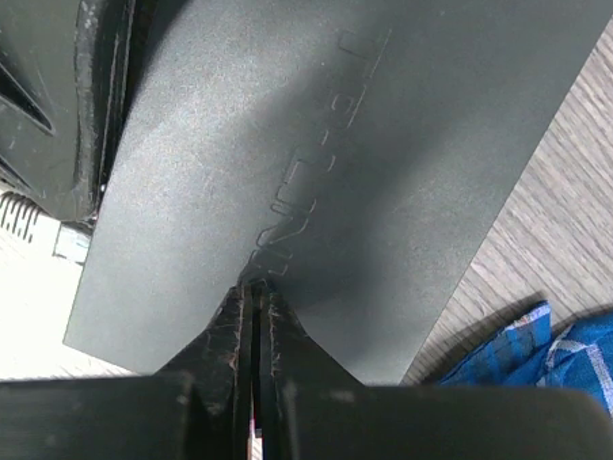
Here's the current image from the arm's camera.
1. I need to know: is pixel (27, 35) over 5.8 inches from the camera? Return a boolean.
False
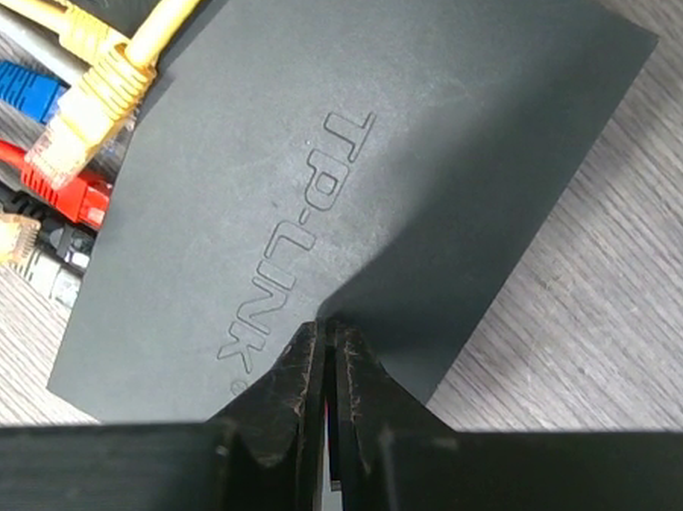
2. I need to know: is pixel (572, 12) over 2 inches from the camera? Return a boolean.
True
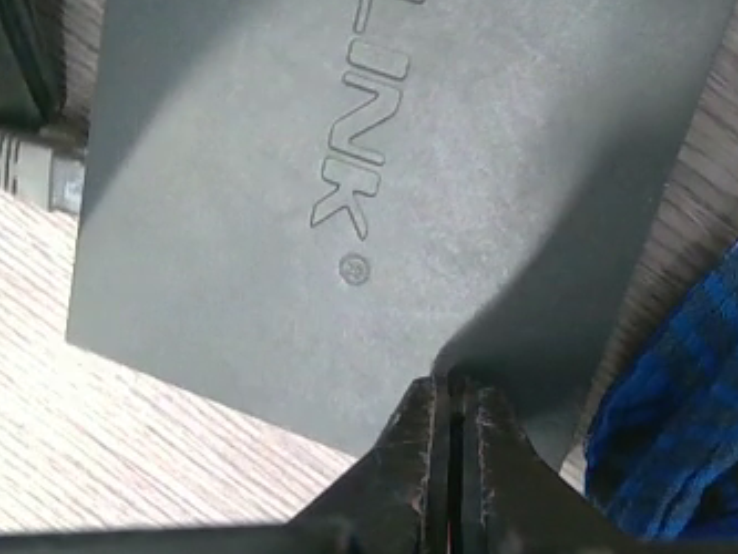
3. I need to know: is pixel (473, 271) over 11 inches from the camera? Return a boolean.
False
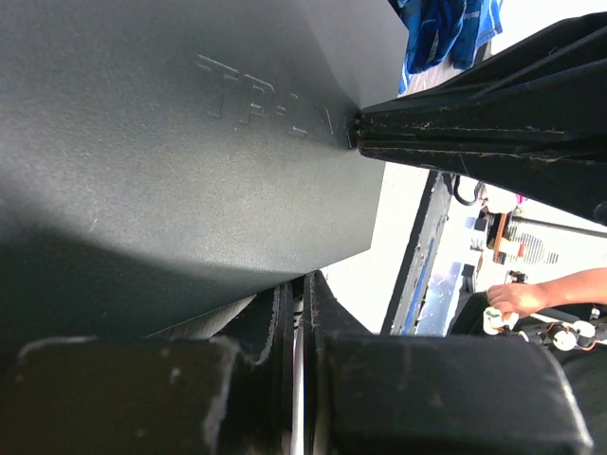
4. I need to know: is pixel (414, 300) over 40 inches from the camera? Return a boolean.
False
